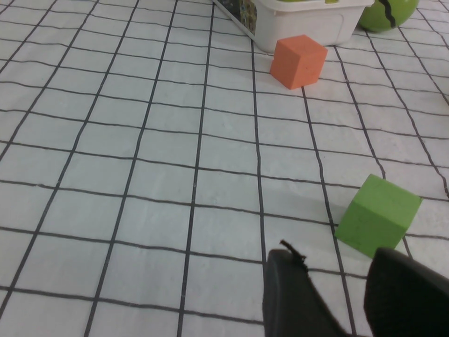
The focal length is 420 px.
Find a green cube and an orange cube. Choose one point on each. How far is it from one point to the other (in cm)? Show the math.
Green cube: at (382, 209), depth ~ 25.4 cm
Orange cube: at (299, 57), depth ~ 39.1 cm
Gap in the image plane ~ 12.9 cm
Depth gap = 39.1 - 25.4 = 13.7 cm
Distance = sqrt(gap in the image plane**2 + depth gap**2) = sqrt(12.9**2 + 13.7**2) = 18.8 cm
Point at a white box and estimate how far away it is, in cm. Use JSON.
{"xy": [273, 20], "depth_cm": 42.9}
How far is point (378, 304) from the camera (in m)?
0.11
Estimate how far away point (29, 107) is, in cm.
35.2
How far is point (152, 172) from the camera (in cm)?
30.8
